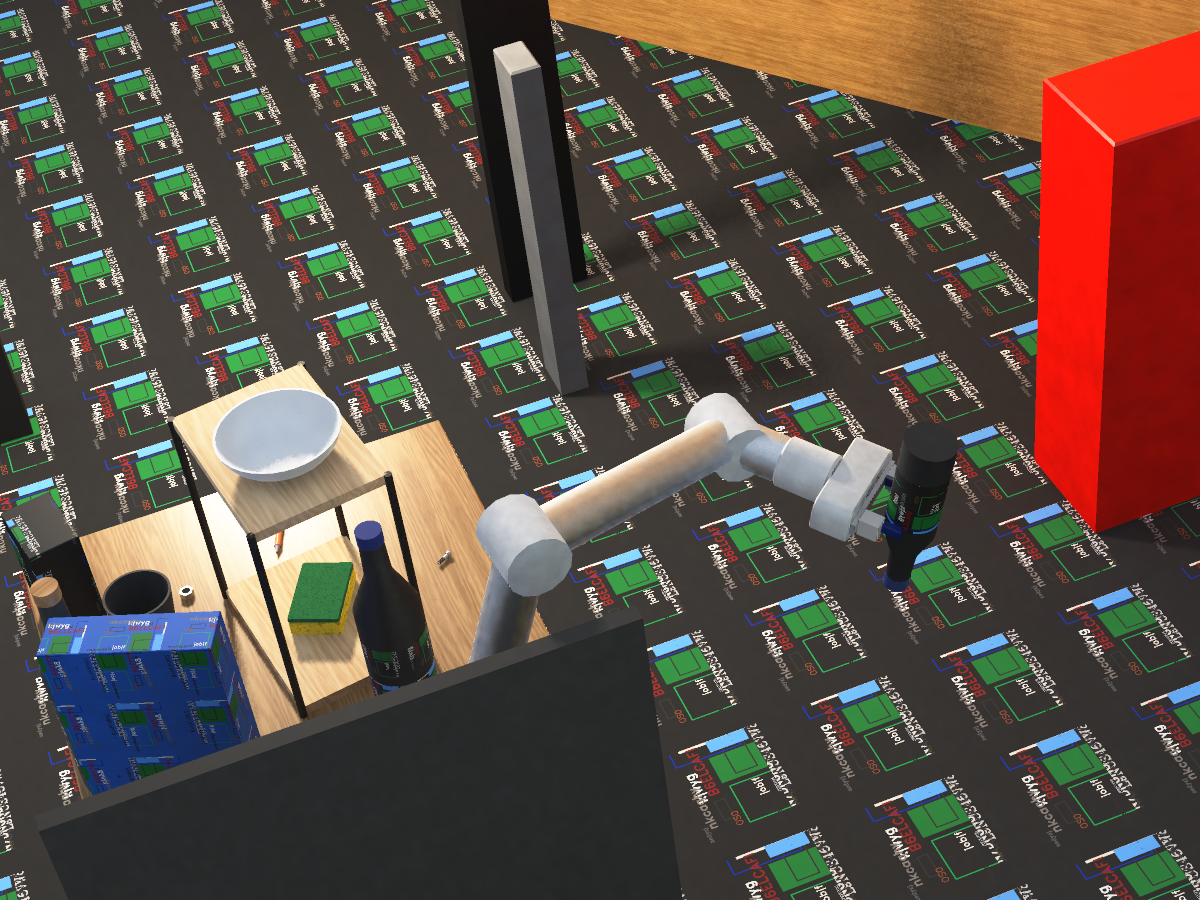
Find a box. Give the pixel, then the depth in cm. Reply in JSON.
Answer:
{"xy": [53, 553], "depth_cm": 262.0}

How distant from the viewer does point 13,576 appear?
4.13 metres

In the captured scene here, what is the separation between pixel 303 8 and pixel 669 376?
1808mm

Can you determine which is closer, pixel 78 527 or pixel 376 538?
pixel 376 538

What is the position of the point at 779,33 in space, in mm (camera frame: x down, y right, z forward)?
(-943, 406, 5040)

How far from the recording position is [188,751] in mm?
2404

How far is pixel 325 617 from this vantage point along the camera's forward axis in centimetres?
266.7

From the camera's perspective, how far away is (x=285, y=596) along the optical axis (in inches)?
107.94

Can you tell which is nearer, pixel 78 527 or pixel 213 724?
pixel 213 724

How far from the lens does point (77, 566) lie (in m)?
2.65

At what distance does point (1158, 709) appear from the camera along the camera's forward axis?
11.764 feet

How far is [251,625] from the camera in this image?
8.891 feet

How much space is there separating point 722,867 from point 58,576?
1.26 metres

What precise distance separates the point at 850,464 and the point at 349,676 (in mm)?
642

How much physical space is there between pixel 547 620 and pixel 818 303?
986 millimetres

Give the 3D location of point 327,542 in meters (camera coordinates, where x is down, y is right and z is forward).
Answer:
(0.117, -0.344, 2.807)

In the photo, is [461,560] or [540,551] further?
[461,560]

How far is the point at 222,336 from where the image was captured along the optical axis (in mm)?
4611

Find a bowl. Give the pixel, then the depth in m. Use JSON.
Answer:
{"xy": [277, 434], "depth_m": 2.532}
